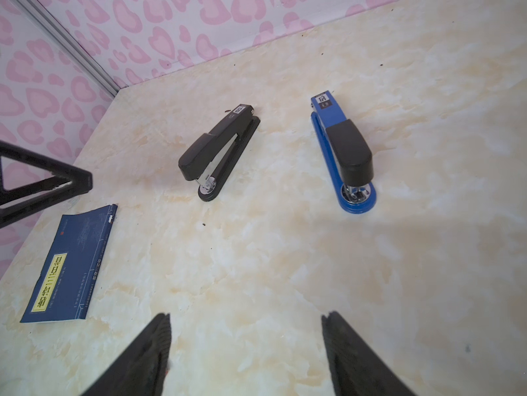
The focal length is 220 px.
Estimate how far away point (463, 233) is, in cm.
19.0
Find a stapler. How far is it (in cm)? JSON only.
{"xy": [208, 161], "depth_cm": 30.5}
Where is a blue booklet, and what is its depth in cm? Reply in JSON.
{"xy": [63, 290], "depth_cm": 36.6}
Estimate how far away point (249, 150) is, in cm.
34.4
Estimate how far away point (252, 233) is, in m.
0.28
